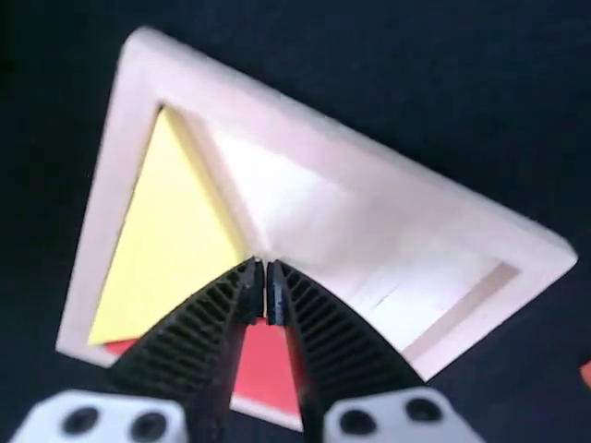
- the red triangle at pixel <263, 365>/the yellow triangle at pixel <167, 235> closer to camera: The yellow triangle.
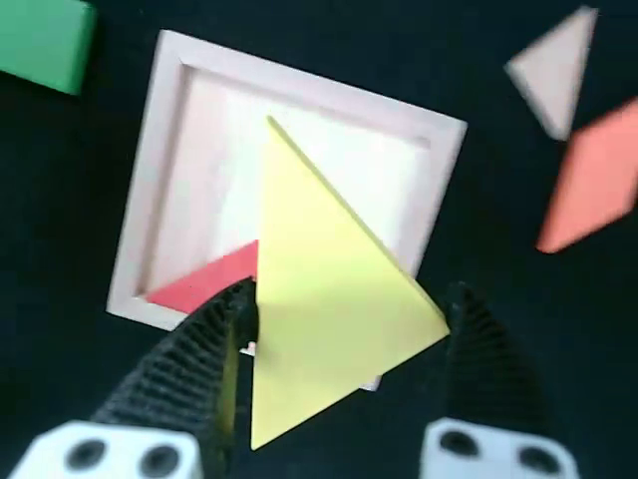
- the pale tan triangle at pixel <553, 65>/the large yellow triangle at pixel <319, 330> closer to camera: The large yellow triangle.
